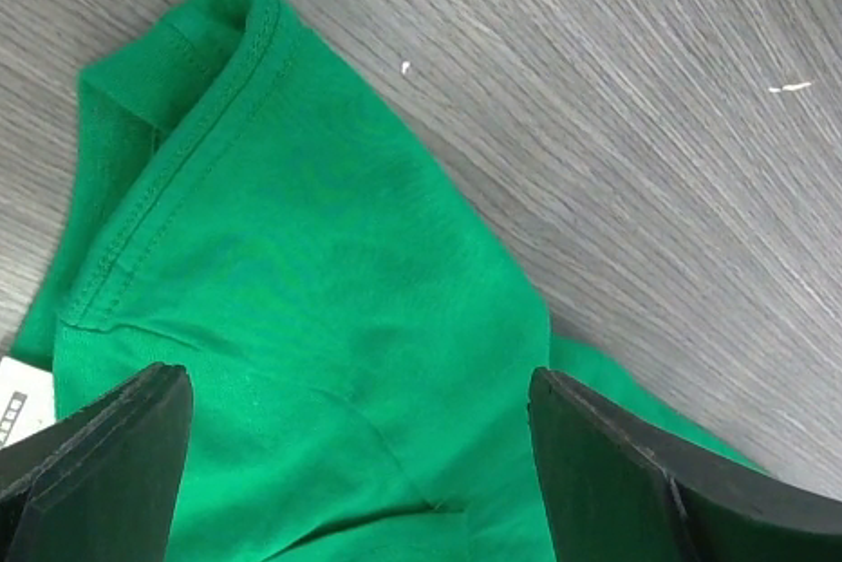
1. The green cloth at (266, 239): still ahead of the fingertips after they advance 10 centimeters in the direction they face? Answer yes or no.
no
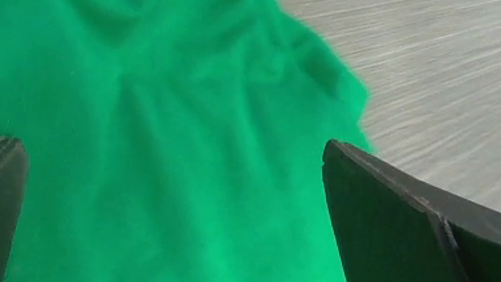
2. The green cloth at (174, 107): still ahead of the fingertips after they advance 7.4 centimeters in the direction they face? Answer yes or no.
no
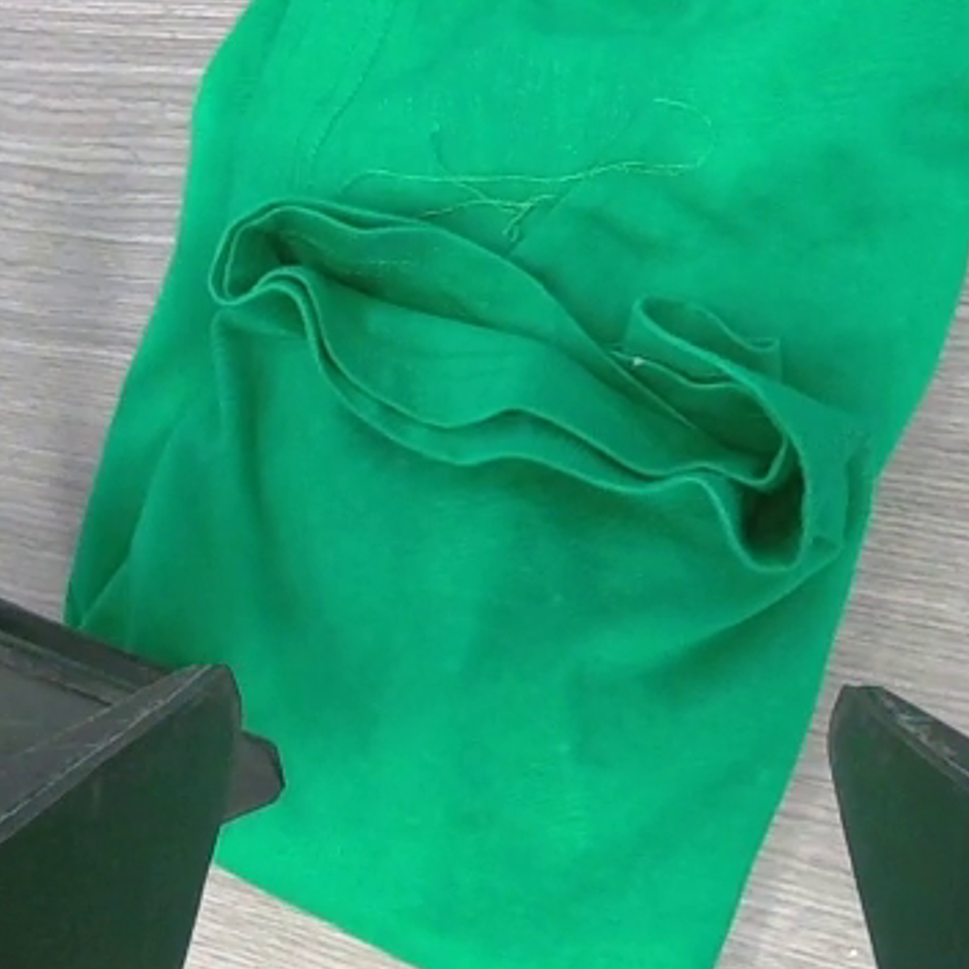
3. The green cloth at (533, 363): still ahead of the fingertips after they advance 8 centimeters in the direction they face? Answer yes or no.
yes
